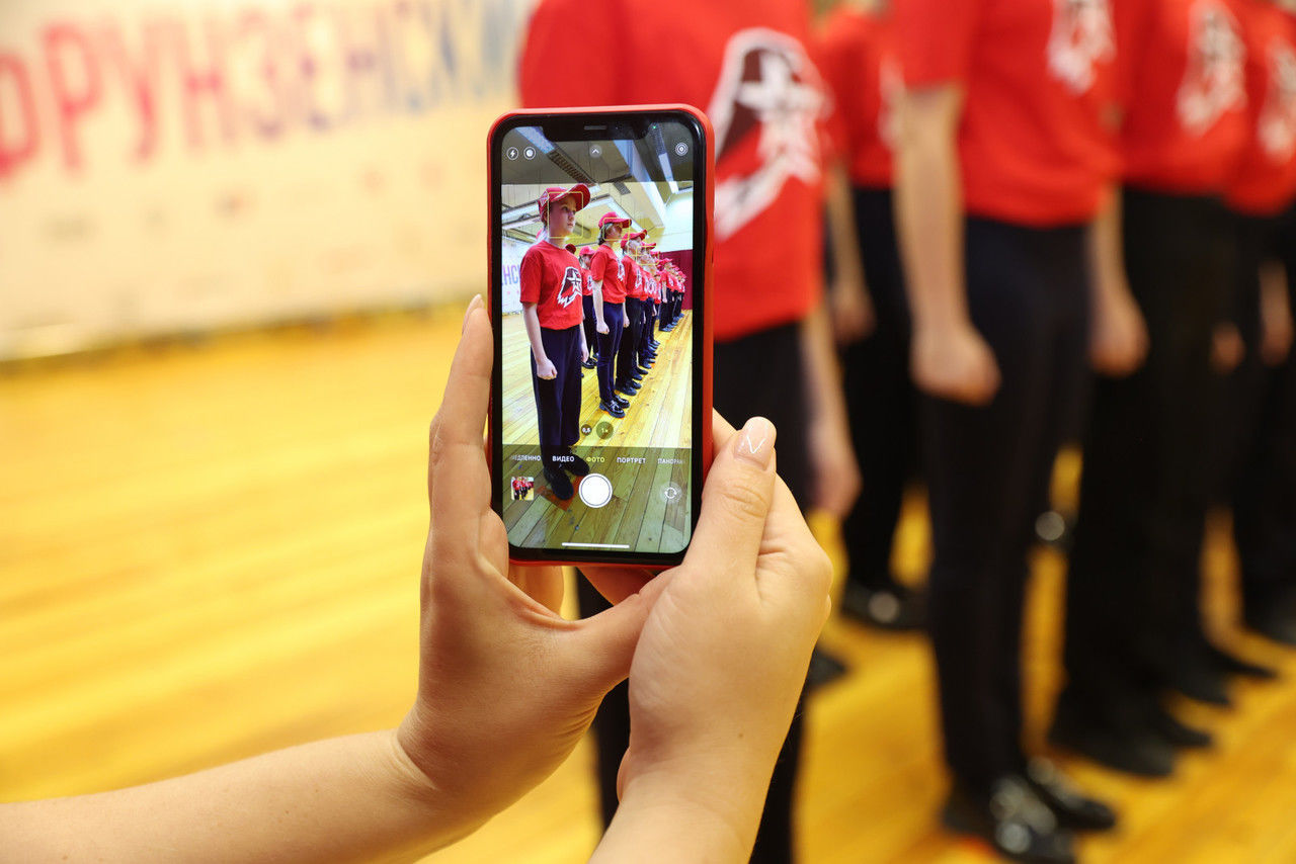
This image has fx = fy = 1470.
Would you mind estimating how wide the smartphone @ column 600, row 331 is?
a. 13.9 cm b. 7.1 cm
b
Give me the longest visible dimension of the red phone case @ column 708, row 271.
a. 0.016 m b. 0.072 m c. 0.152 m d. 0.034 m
c
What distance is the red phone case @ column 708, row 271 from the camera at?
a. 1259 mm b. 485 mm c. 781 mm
b
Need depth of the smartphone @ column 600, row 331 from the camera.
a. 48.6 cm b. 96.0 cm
a
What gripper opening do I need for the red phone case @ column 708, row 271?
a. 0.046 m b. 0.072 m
b
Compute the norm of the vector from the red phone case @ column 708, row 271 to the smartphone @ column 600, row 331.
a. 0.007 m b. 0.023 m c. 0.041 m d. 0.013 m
c
